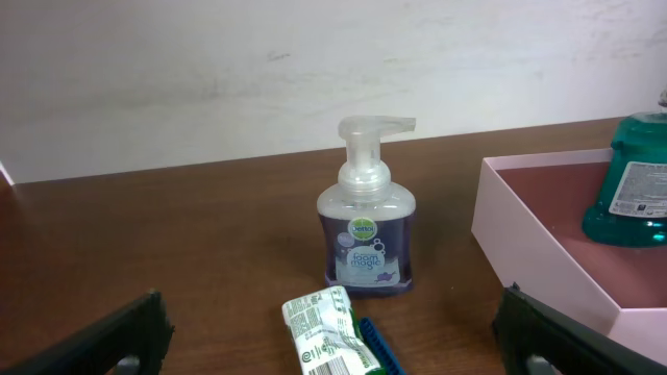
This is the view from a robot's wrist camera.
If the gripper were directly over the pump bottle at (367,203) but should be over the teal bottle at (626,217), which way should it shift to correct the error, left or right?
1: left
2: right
2
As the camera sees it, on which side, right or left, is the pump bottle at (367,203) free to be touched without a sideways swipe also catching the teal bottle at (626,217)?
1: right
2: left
2
